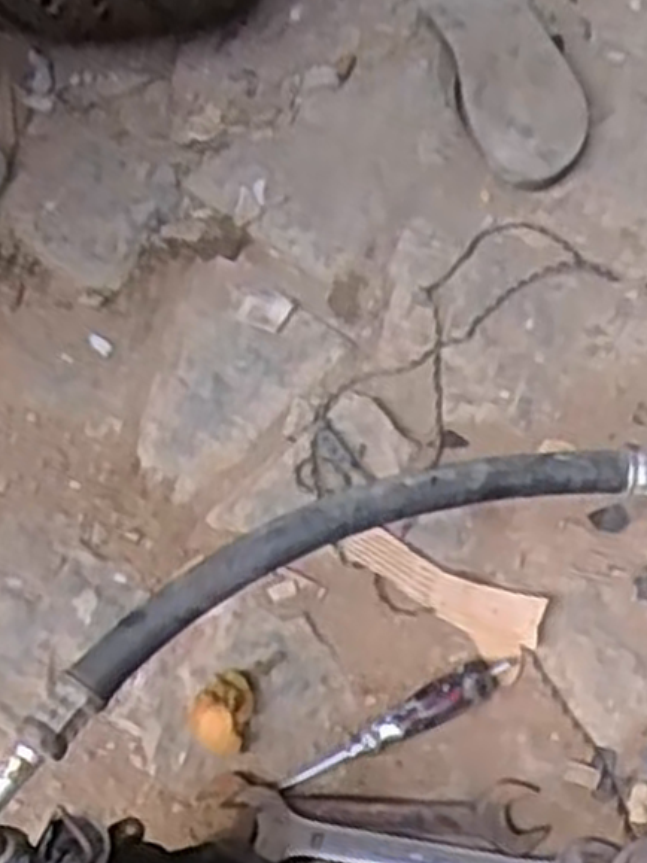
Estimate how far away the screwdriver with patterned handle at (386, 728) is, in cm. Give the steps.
Edge pixels: (278, 788), (517, 659)
Actual size ≈ 18.7 cm
Apparent size = sqrt((517 - 278)^2 + (788 - 659)^2) = 272 px
Focal length ≈ 1190 px
Depth = focal length * actual size / apparent size = 1190 * 18.7 / 272 = 81.8 cm
